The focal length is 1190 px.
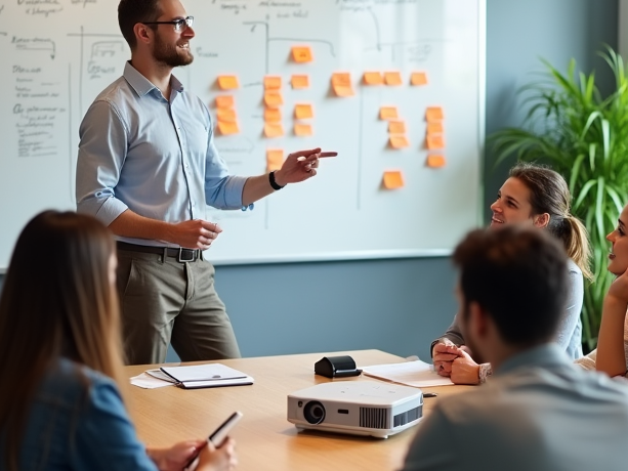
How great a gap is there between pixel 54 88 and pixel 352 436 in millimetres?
2553

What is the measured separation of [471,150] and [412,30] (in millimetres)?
603

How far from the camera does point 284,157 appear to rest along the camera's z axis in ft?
16.4

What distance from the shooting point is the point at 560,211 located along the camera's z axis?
11.4 ft

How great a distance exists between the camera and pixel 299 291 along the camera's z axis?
5106mm

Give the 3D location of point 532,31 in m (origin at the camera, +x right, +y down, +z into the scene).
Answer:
(1.00, -0.94, 5.45)

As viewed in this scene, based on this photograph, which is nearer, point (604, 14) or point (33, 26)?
point (33, 26)

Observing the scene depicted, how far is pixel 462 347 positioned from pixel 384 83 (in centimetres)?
210

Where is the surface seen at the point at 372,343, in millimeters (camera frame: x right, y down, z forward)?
(258, 477, 5244)

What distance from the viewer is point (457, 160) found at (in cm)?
530

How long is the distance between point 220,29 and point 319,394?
258 centimetres

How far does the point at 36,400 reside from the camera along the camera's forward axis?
1.74 metres

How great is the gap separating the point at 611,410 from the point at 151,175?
94.8 inches

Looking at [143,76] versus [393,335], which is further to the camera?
[393,335]

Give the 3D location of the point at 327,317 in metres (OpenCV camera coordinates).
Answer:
(0.06, 0.36, 5.16)

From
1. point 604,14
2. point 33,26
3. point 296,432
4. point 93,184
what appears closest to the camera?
point 296,432

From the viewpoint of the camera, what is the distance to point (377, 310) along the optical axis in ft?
17.2

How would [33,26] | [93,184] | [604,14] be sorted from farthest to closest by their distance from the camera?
[604,14], [33,26], [93,184]

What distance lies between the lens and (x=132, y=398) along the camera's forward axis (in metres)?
2.86

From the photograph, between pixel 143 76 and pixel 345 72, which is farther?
pixel 345 72

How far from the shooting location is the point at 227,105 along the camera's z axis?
4.89 metres

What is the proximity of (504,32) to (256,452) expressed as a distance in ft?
11.2

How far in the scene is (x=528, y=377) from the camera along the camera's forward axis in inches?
64.2
